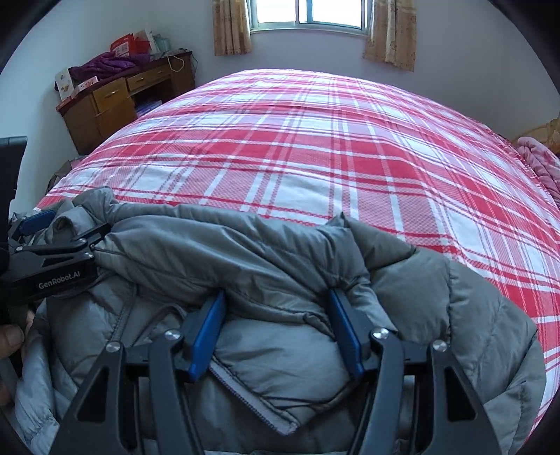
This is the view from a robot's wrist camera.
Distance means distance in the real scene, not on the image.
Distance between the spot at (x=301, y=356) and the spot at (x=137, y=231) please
The distance is about 116 millimetres.
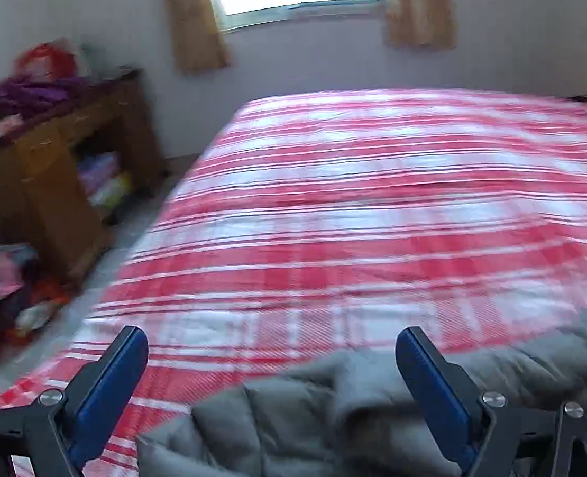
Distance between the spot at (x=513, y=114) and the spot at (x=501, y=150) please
The distance is about 357 millimetres.
